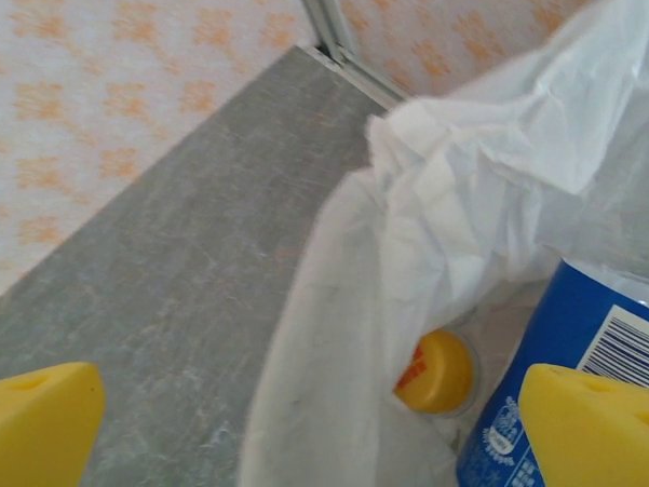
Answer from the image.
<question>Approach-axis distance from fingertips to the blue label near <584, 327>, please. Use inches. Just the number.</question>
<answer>0.7</answer>
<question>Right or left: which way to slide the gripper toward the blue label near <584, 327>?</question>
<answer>right</answer>
